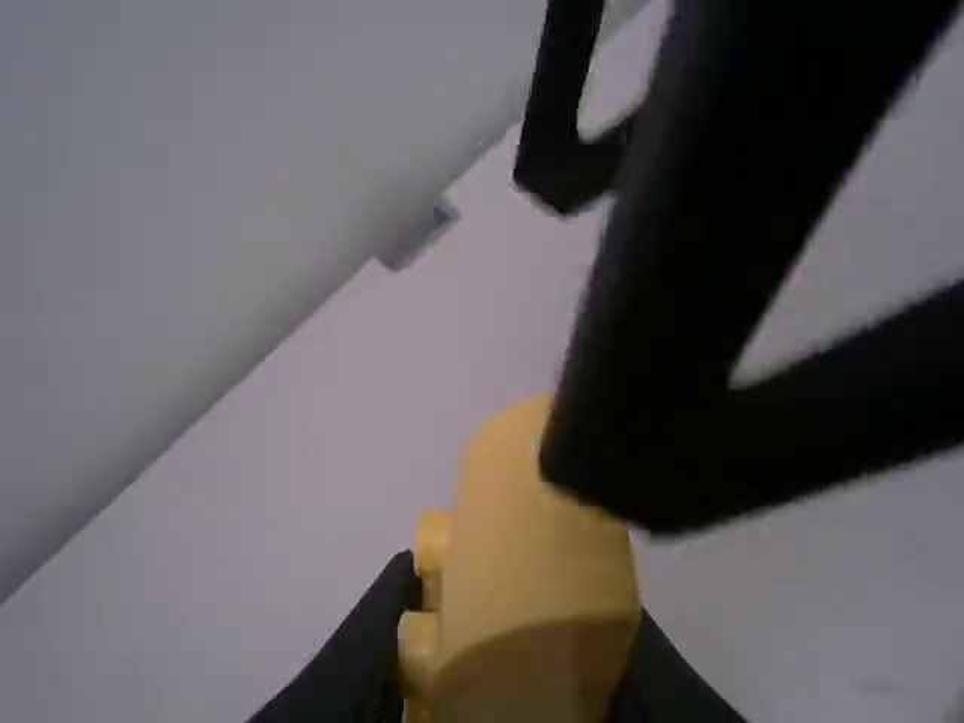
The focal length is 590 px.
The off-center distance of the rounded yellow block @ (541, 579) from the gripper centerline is 0.004m to the right.
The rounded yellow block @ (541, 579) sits 0.055m from the camera.
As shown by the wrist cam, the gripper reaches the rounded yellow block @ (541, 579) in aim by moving up.
